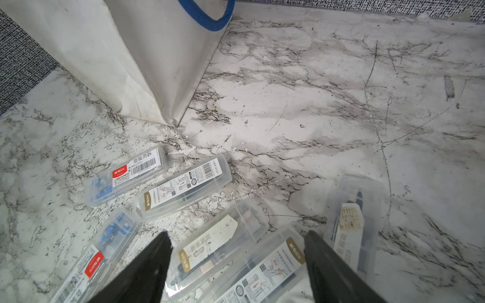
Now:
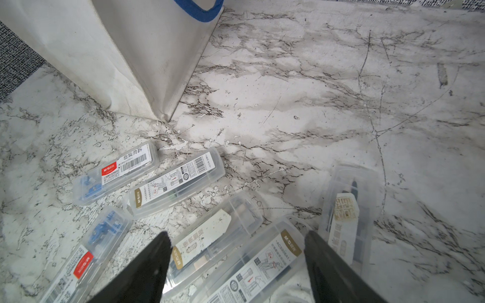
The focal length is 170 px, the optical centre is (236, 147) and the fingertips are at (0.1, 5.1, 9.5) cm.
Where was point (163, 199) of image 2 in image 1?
[171, 202]
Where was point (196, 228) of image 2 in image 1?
[203, 232]
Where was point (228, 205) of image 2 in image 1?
[234, 211]
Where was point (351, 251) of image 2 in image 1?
[355, 261]
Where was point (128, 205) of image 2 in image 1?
[137, 207]
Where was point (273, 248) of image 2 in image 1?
[278, 255]
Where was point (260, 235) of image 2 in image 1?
[266, 242]
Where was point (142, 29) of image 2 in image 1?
[155, 38]
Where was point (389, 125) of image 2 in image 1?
[395, 136]
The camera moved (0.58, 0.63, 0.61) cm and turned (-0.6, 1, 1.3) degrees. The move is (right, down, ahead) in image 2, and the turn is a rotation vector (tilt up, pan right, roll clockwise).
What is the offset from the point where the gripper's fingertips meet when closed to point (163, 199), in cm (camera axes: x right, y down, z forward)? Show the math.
Same point in image 1: (171, 202)
Lens distortion: small
Corrected for the turn = (171, 202) rotated by (0.6, -1, -1.3) degrees = (169, 202)
Parallax in x = 169 - 163 = 6 px, too small to triangulate
Depth by eye ≈ 21.5 cm
Right of the camera ≈ -9.3 cm
Down from the camera ≈ 6.1 cm
Offset = (right, down, depth) - fingertips = (-9.3, 6.1, 21.5) - (0.1, 5.1, 9.5) = (-9.4, 1.0, 12.0) cm
Between the fingers? no
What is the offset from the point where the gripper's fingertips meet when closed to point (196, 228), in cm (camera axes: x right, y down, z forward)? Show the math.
Same point in image 1: (203, 232)
Lens distortion: small
Corrected for the turn = (203, 232) rotated by (0.6, -1, -1.3) degrees = (202, 231)
Parallax in x = 202 - 196 = 6 px, too small to triangulate
Depth by eye ≈ 19.4 cm
Right of the camera ≈ -4.6 cm
Down from the camera ≈ 8.6 cm
Offset = (right, down, depth) - fingertips = (-4.6, 8.6, 19.4) - (0.1, 5.1, 9.5) = (-4.7, 3.5, 9.9) cm
Between the fingers? no
